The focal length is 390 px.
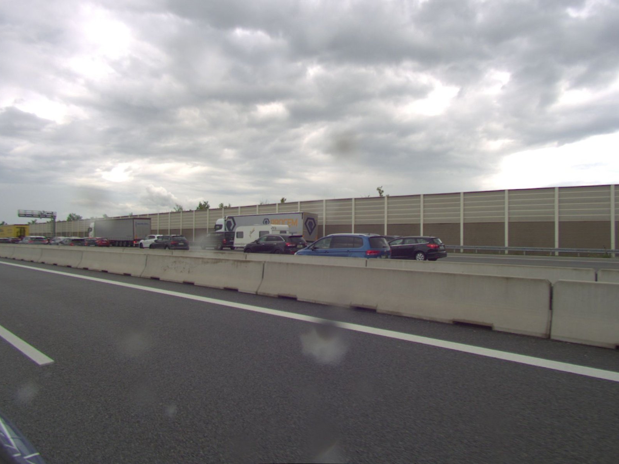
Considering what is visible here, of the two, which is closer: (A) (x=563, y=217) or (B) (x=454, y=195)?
(A) (x=563, y=217)

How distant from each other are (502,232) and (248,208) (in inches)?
1330

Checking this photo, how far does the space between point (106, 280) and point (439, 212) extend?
113ft

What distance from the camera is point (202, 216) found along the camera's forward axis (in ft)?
209

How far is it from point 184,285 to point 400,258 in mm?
7738

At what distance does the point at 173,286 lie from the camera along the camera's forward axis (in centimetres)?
1133

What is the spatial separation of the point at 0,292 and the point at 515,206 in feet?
126

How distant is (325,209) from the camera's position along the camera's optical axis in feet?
155

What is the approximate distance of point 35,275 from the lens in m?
15.0

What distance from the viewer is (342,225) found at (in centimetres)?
4596

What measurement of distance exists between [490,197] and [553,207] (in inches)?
207

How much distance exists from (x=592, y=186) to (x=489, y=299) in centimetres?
3549

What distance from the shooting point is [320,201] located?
156ft

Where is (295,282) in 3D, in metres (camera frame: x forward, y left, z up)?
(8.58, 0.31, -1.08)

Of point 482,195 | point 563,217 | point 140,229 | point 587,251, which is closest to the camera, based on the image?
point 587,251

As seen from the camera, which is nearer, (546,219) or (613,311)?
(613,311)

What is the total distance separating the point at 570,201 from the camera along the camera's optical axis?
34.4 metres

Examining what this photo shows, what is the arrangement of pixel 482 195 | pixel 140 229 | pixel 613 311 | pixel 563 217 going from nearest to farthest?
pixel 613 311 → pixel 563 217 → pixel 482 195 → pixel 140 229

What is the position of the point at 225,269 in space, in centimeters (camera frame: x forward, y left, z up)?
(1032, 224, -98)

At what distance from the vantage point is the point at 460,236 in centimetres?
3893

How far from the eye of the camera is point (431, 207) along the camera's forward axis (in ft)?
133

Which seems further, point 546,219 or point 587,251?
point 546,219

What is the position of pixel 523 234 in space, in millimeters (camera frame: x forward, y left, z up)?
(36019, -19854, -261)
